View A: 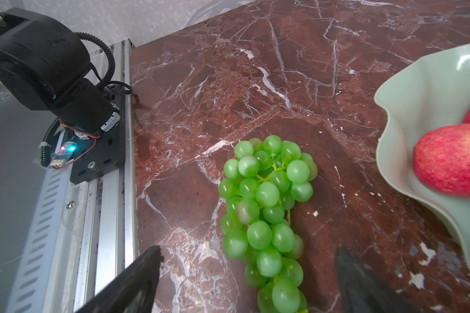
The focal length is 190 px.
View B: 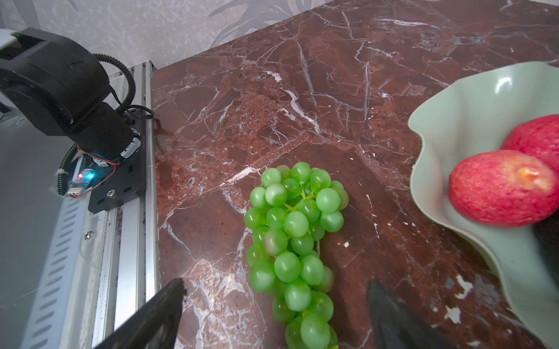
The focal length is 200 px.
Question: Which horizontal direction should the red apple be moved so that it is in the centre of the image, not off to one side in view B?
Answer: left

